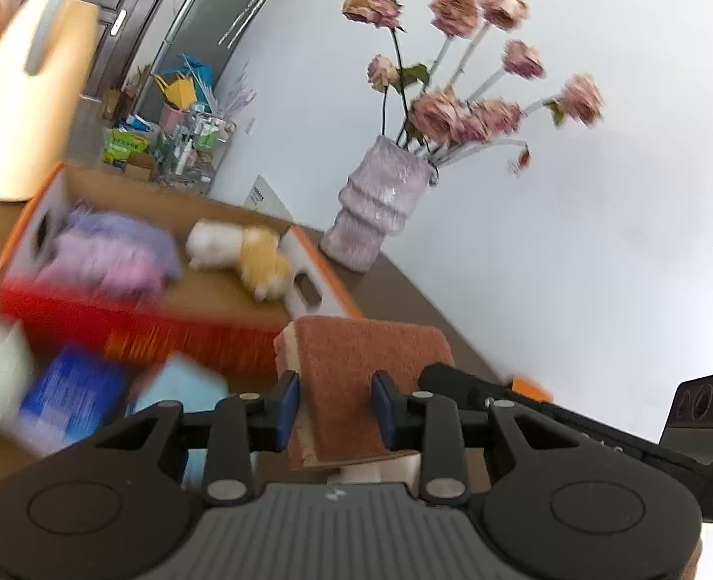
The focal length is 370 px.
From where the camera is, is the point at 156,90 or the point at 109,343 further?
the point at 156,90

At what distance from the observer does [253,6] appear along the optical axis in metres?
2.148

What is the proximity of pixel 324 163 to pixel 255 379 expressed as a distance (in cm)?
101.8

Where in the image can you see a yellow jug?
(30,99)

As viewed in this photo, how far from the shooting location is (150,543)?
0.134 feet

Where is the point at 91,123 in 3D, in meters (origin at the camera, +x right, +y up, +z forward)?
(-2.385, 1.517, 2.507)

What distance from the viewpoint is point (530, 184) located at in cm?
64.8

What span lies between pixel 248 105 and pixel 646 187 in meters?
1.918

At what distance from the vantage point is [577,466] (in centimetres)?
6.0

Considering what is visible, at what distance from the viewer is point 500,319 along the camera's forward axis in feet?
2.198

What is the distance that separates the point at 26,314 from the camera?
6.71 inches

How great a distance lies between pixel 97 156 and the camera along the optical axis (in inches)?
83.31

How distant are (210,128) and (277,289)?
1632 millimetres

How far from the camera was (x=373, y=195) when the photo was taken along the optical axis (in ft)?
2.026

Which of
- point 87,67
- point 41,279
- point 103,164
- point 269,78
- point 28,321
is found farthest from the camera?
point 103,164

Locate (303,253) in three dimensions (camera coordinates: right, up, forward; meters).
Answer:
(-0.066, 0.045, 0.462)

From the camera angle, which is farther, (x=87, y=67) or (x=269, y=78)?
(x=269, y=78)

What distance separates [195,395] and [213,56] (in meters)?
2.944
